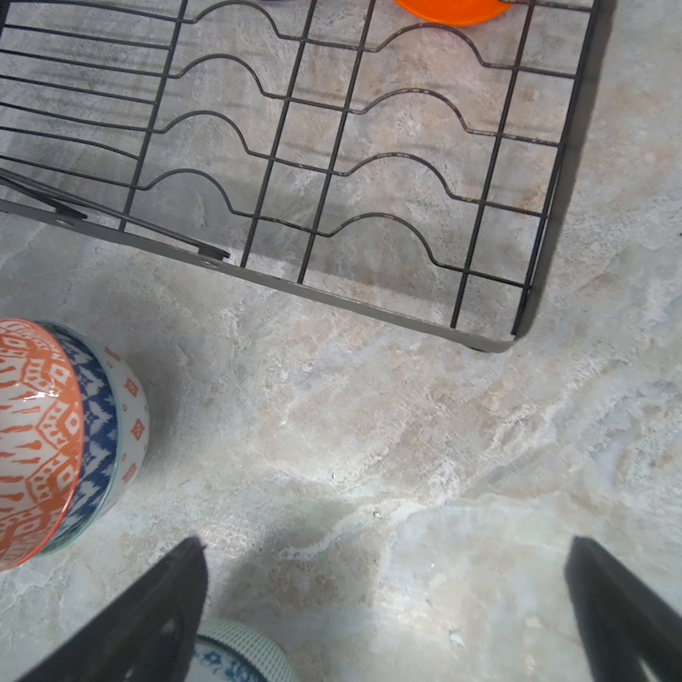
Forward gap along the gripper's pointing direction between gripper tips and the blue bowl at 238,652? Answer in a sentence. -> The axial distance from the jaws to the blue bowl at 238,652 is 3.7 centimetres.
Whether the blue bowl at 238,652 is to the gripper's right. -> no
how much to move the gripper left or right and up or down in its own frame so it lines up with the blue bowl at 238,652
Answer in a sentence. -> Aligning the claw with the blue bowl at 238,652 in the gripper's frame takes 7.3 centimetres left and 11.4 centimetres down.
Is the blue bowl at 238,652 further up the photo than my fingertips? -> No.
